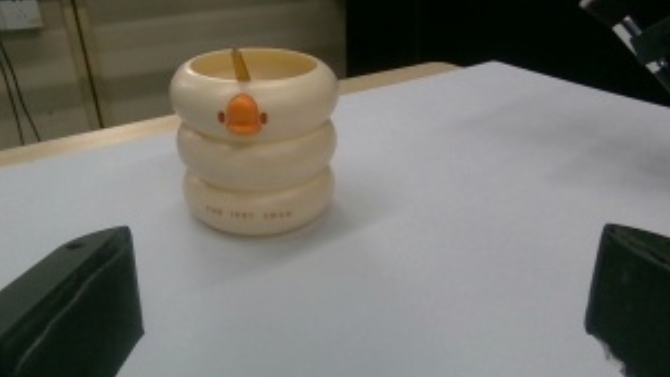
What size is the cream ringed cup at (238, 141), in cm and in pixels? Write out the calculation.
True span ≈ 9.6 cm
Opposite edges: (178, 141), (336, 141)
Apparent span = 336 − 178 = 158 px
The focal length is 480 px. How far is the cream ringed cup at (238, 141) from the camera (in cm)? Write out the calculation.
Distance = focal length × true span ÷ apparent span = 480 × 9.6 ÷ 158 = 29.2 cm
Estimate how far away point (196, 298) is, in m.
0.259
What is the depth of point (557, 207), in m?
0.345
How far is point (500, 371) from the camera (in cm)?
21.9
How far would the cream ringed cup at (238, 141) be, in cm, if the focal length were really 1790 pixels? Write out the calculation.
Distance = focal length × true span ÷ apparent span = 1790 × 9.6 ÷ 158 = 108.8 cm
